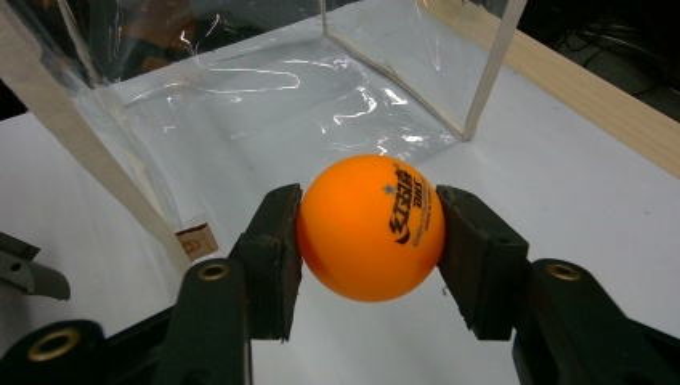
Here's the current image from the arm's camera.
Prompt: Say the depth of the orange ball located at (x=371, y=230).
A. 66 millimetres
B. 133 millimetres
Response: A.

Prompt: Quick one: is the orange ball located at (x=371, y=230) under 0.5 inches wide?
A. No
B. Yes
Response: A.

